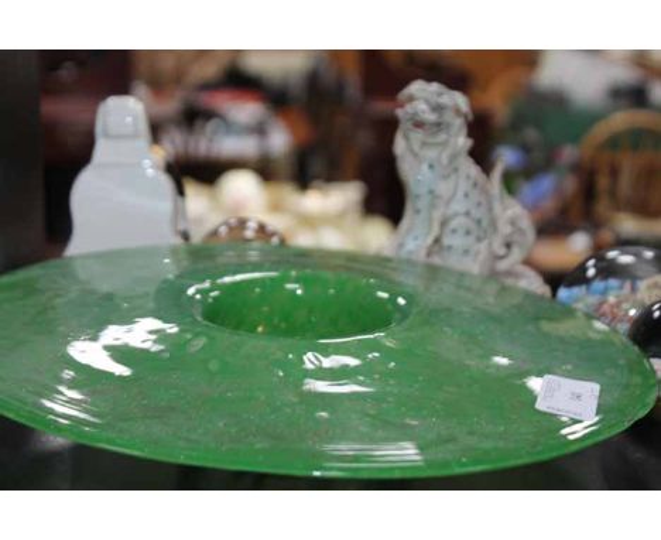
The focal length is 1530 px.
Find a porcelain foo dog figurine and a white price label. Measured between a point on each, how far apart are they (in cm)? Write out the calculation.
Porcelain foo dog figurine: pixel (455, 194), depth ≈ 127.8 cm
White price label: pixel (568, 397), depth ≈ 96.4 cm
Gap in the image plane ≈ 15.0 cm
Depth gap = 127.8 - 96.4 = 31.4 cm
Distance = √(gap in the image plane² + depth gap²) = √(15.0² + 31.4²) = 34.8 cm
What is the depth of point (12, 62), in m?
1.27
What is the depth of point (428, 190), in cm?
127.7
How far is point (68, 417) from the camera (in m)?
0.91
